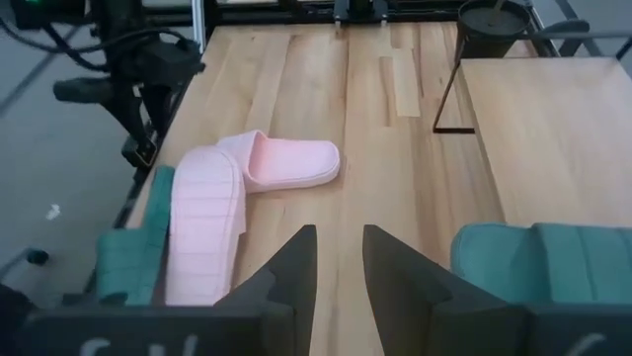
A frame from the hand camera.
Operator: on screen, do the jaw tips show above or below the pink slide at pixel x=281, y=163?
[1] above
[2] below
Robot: 2
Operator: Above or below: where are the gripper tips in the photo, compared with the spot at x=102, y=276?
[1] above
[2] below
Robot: 1
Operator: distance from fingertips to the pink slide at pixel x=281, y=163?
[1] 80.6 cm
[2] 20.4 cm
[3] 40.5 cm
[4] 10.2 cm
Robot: 3
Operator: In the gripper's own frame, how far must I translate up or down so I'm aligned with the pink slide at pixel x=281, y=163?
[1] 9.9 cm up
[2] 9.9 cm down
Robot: 2
